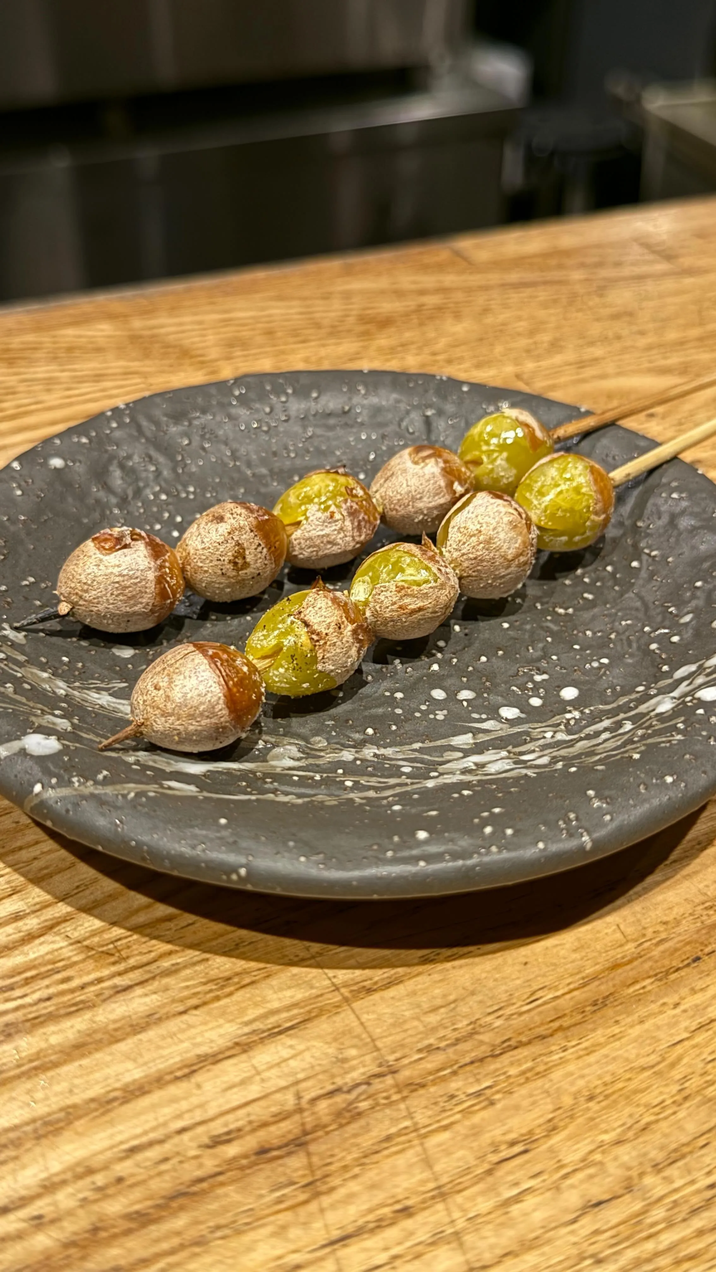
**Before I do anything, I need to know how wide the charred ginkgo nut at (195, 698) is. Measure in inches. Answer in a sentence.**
The breadth of the charred ginkgo nut at (195, 698) is about 0.6 in.

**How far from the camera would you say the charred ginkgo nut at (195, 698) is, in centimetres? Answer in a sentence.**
The charred ginkgo nut at (195, 698) appears at a camera distance of 22.8 cm.

